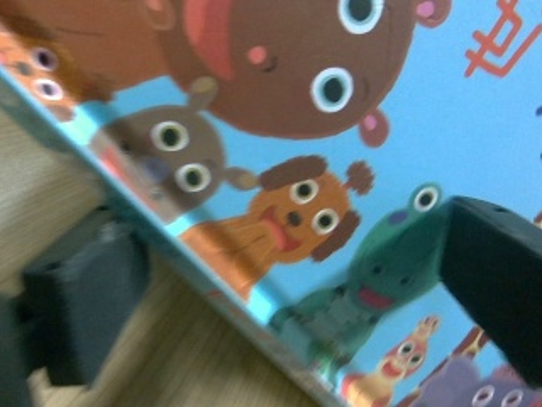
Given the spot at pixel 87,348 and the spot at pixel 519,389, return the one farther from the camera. I'd go with the spot at pixel 519,389.
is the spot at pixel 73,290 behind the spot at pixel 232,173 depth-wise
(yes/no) no
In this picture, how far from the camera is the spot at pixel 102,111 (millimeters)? The spot at pixel 102,111 sits about 86 mm away.
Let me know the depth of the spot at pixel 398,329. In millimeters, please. Its depth is about 126 mm.
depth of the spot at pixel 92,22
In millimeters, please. Somewhere near 80 mm.
